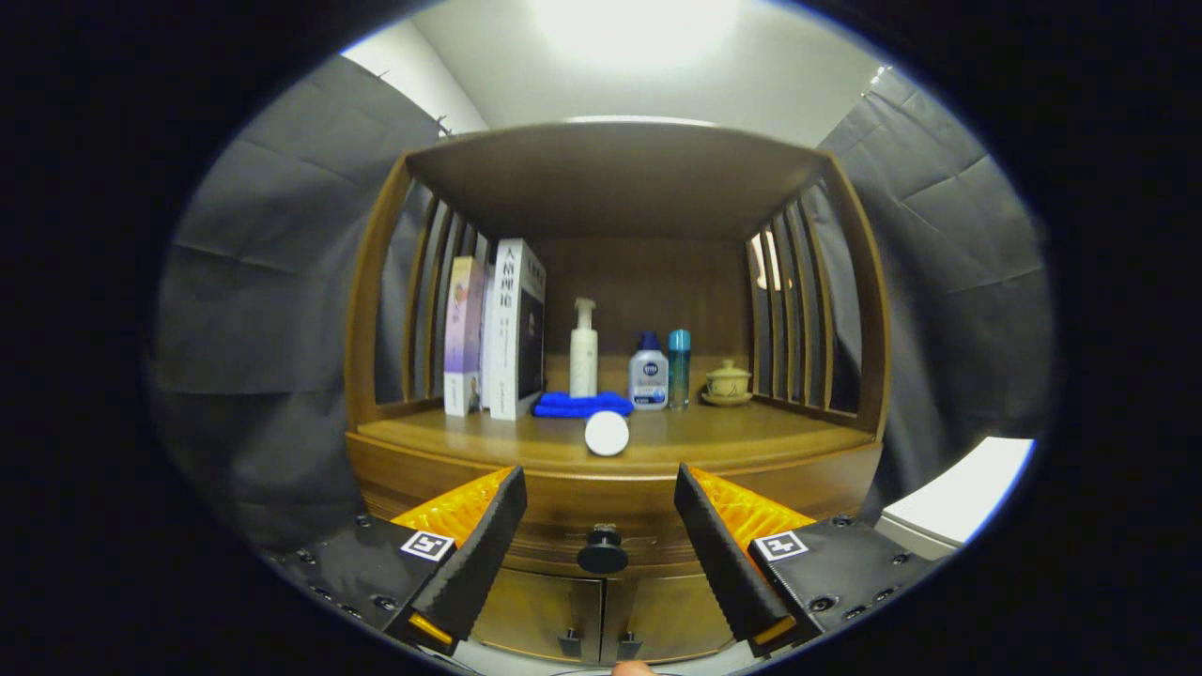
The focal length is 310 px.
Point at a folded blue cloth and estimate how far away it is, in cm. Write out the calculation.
Location: (580, 405)
Endpoints: (533, 405), (634, 405)
Span in pixels = 634 - 533 = 101 px
Actual span ≈ 14.0 cm
Depth = focal length × actual span / span in pixels = 310 × 14.0 / 101 = 43.0 cm
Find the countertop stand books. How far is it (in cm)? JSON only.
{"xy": [502, 329], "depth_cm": 38.2}
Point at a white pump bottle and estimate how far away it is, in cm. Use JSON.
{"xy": [583, 349], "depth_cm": 48.3}
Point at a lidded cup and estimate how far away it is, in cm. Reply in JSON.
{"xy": [728, 383], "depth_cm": 48.1}
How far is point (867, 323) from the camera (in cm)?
23.7
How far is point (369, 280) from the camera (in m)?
0.248
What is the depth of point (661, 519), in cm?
20.7
